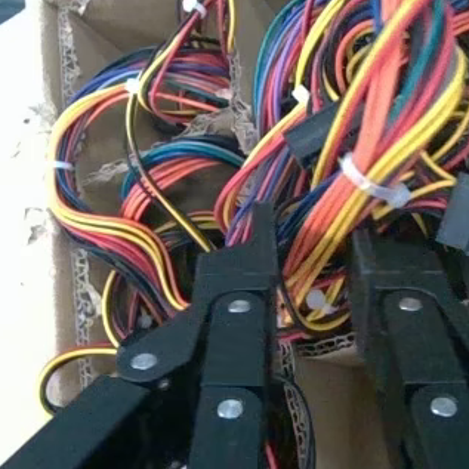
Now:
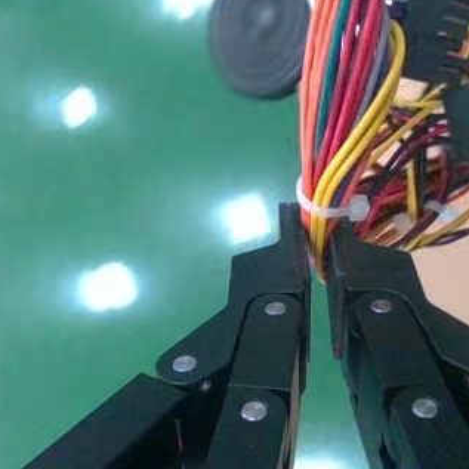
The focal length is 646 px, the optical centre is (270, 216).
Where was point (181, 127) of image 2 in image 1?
out of view
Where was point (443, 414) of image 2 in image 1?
on the gripper
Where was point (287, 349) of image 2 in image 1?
on the gripper
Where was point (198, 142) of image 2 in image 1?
out of view
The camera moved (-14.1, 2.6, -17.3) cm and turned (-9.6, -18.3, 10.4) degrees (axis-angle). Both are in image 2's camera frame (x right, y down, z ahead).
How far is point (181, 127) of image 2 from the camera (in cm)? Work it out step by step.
Same point in image 1: out of view, so can't triangulate
Depth by eye ≈ 217.0 cm
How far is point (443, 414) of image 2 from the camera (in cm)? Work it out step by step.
Same point in image 1: it moves with the camera, so can't triangulate
Depth by eye ≈ 9.3 cm
